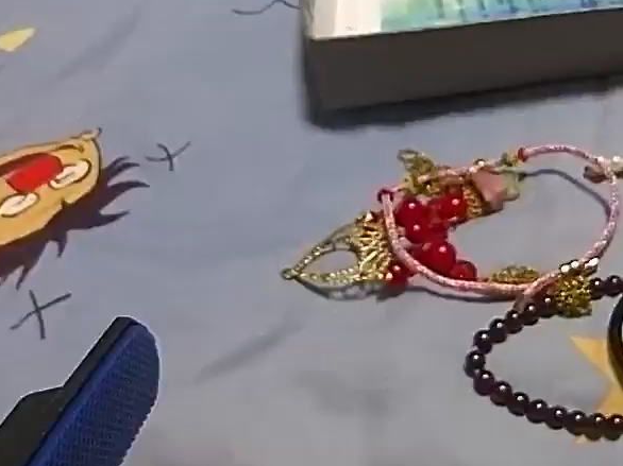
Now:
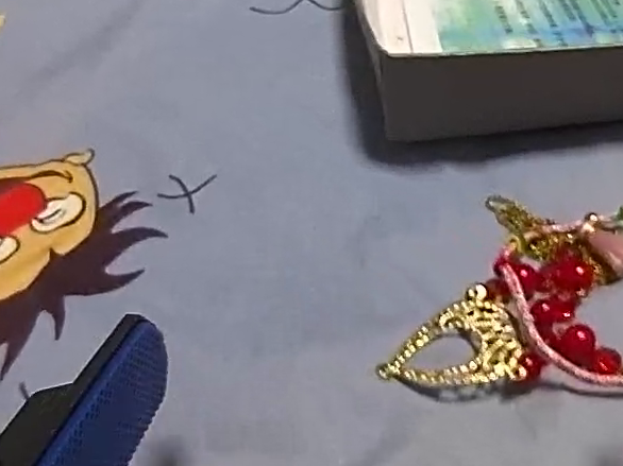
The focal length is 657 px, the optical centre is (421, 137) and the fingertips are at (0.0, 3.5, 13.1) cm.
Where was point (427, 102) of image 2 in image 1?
[351, 76]
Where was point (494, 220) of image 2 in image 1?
[403, 168]
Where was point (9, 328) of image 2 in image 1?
[26, 255]
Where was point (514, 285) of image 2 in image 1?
[392, 210]
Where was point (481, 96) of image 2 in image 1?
[398, 69]
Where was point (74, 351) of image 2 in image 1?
[71, 268]
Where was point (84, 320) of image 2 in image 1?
[80, 245]
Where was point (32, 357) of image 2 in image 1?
[40, 271]
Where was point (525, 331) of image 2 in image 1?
[395, 245]
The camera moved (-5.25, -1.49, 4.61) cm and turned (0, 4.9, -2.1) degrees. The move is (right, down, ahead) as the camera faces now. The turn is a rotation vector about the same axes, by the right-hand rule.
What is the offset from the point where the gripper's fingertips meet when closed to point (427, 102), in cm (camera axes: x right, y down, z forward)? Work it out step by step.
Match in image 1: (351, 76)
Lens distortion: small
Without the rotation = (351, 76) rotated by (0, -4.9, 2.1) degrees = (296, 72)
Parallax in x = 296 - 427 = -131 px
Pixels from centre = 296 - 421 = -125 px
Depth = (focal length * move right - pixels from centre * move ahead) / parallax = (657 * (-5.25) - (-125) * 4.61) / (-131) = (-3449.25 - (-576.25)) / (-131) = -2873 / (-131) = 21.9 cm
Right of the camera = (x - centre x) * depth / focal length = (427 - 421) * 21.9 / 657 = 0.2 cm
Down from the camera = (y - centre y) * depth / focal length = (102 - 137) * 21.9 / 657 = -1.2 cm
Offset = (right, down, depth) - fingertips = (0.2, -1.2, 21.9) - (0.0, 3.5, 13.1) = (0.2, -4.7, 8.8) cm
Between the fingers? no
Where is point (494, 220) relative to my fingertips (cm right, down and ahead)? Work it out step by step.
Match in image 1: (403, 168)
Lens distortion: small
Without the rotation = (403, 168) rotated by (0, -4.9, 2.1) degrees = (345, 166)
Parallax in x = 345 - 494 = -149 px
Pixels from centre = 345 - 421 = -76 px
Depth = (focal length * move right - pixels from centre * move ahead) / parallax = (657 * (-5.25) - (-76) * 4.61) / (-149) = (-3449.25 - (-350.36)) / (-149) = -3098.89 / (-149) = 20.8 cm
Right of the camera = (x - centre x) * depth / focal length = (494 - 421) * 20.8 / 657 = 2.3 cm
Down from the camera = (y - centre y) * depth / focal length = (220 - 137) * 20.8 / 657 = 2.6 cm
Offset = (right, down, depth) - fingertips = (2.3, 2.6, 20.8) - (0.0, 3.5, 13.1) = (2.3, -0.9, 7.7) cm
Between the fingers? no
